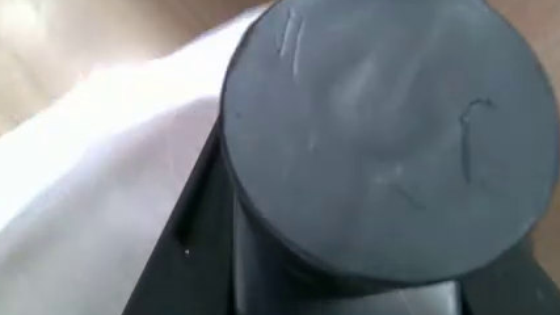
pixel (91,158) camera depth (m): 0.279
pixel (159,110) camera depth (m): 0.298
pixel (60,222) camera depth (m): 0.263
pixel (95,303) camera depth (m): 0.250
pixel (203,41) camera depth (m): 0.321
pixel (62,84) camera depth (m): 0.290
